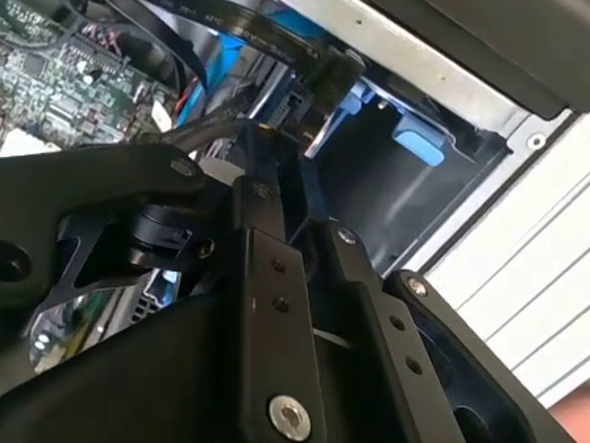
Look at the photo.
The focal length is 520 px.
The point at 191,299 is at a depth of 89 mm.
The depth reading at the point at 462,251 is 375 mm.
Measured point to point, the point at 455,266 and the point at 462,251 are 14 mm apart.
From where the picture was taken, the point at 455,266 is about 382 mm away.
